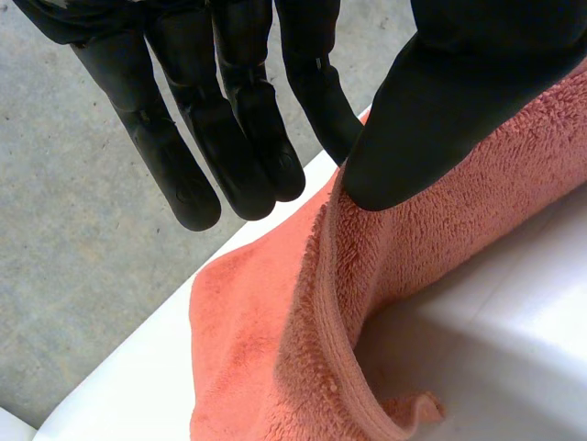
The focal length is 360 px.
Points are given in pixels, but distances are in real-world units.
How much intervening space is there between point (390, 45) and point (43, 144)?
688 mm

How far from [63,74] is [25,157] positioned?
0.470ft

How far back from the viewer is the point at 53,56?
0.56 meters

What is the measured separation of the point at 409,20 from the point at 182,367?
2.666 feet

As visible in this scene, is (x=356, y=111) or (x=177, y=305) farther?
(x=356, y=111)

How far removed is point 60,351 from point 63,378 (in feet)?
0.15

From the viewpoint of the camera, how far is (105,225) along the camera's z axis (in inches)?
23.73

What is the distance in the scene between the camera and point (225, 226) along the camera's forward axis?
2.216ft

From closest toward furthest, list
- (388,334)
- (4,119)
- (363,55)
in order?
1. (388,334)
2. (4,119)
3. (363,55)

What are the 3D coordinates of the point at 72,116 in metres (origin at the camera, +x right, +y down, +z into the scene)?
(-0.356, -0.172, 0.573)

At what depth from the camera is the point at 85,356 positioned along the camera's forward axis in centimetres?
60.8

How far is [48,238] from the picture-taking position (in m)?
0.57

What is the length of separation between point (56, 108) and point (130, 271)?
286 mm

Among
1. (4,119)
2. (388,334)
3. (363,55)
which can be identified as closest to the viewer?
(388,334)

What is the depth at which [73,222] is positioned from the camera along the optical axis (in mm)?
586

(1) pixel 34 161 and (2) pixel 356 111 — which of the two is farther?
(2) pixel 356 111

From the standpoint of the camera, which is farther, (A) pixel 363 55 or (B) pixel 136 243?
(A) pixel 363 55

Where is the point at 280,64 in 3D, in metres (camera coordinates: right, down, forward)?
(-0.027, -0.303, 0.686)

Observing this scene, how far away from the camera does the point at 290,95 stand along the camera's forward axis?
2.295 feet

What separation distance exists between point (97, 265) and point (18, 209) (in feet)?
0.47

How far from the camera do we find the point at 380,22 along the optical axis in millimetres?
758

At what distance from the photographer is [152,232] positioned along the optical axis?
2.068ft

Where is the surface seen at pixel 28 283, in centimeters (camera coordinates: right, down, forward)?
(-42.5, 9.6, 57.0)
